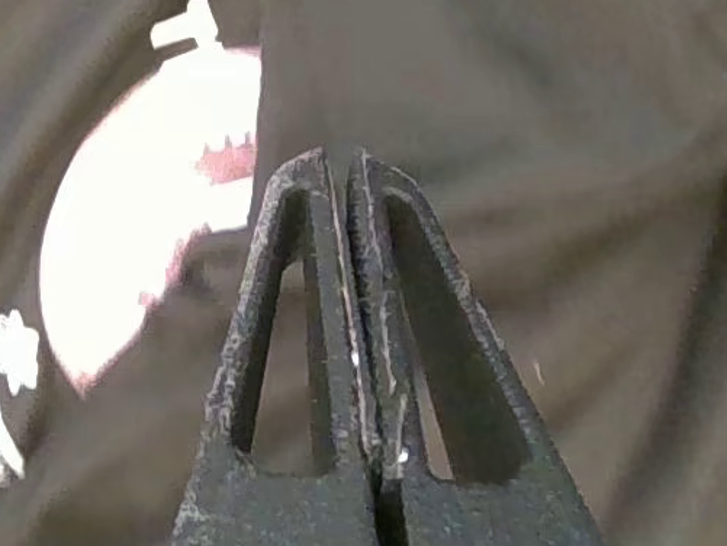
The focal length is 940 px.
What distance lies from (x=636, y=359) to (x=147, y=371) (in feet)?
0.431

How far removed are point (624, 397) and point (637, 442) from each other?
0.47 inches

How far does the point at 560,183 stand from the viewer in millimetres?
190

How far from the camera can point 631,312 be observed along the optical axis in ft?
0.723

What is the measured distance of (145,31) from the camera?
9.46 inches

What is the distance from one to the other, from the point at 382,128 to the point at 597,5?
0.049 metres

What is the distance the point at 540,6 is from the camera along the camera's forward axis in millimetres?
190

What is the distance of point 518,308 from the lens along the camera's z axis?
212mm

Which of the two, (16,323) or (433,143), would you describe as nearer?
(433,143)

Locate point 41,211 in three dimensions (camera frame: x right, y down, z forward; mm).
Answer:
(-94, -18, 264)

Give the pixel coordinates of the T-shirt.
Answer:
(562, 145)

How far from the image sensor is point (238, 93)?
0.776 feet

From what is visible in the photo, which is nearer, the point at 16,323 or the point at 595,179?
the point at 595,179

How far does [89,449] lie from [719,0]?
20.7 centimetres

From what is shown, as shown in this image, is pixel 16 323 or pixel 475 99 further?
pixel 16 323

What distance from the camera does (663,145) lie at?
0.188 metres

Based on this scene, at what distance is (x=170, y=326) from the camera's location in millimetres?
262

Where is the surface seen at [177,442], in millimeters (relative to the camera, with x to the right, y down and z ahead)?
(-55, 49, 275)
